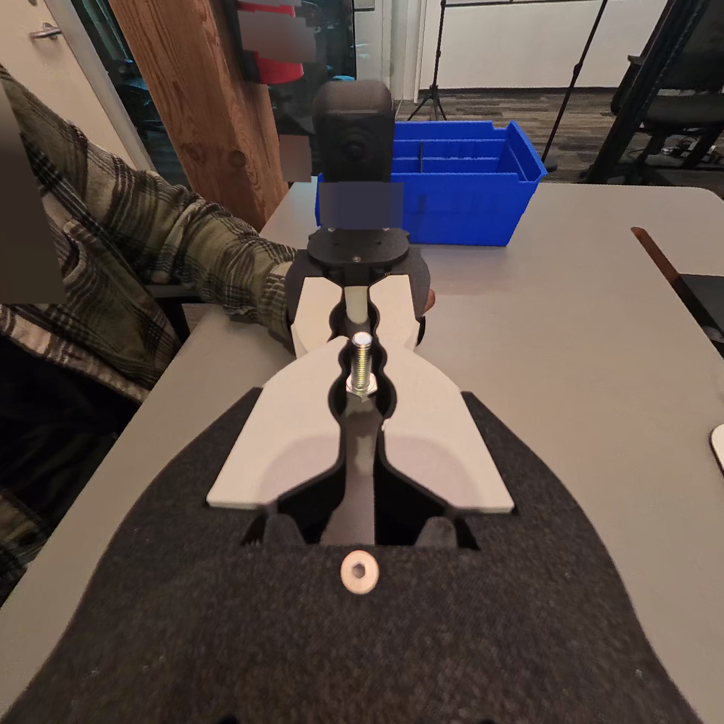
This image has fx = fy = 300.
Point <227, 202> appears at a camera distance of 72.8 cm.
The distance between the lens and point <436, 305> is 38.0 cm.
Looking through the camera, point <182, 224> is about 36.4 cm away.
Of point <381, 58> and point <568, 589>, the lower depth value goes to point <568, 589>.
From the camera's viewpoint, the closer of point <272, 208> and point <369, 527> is point <369, 527>.
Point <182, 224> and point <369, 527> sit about 38.8 cm from each other.
